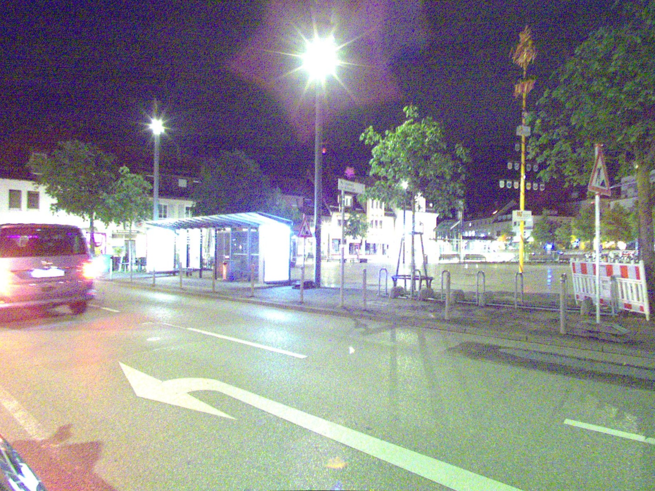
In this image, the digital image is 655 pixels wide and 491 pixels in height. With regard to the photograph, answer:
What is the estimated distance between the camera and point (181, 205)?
41.1 m

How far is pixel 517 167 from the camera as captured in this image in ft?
75.8

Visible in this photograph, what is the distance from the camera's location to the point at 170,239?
2052cm

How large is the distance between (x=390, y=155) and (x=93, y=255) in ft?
24.7

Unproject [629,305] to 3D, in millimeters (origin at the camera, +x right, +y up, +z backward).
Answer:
(5965, -1157, -8129)

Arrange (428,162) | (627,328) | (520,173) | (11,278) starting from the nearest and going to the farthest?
1. (627,328)
2. (11,278)
3. (428,162)
4. (520,173)

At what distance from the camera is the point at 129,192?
24.7 m

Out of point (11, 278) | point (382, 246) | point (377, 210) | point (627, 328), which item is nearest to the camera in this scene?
point (627, 328)

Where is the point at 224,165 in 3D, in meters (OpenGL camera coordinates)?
(-8.78, 6.68, -34.84)

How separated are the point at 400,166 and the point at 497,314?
5.16m

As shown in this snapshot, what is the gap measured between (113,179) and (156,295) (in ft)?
53.2

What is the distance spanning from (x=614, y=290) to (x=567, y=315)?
127cm

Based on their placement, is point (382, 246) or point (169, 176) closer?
point (169, 176)

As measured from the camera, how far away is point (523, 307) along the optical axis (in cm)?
907

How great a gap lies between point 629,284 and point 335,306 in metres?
6.05

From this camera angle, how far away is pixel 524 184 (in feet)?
75.9

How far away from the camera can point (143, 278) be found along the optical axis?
777 inches

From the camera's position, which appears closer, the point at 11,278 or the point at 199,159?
the point at 11,278

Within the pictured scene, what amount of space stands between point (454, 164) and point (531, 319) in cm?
456

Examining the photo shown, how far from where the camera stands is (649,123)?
7.54m

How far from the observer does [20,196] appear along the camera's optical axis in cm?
3296

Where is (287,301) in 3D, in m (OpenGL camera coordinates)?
(-1.08, -1.45, -10.91)
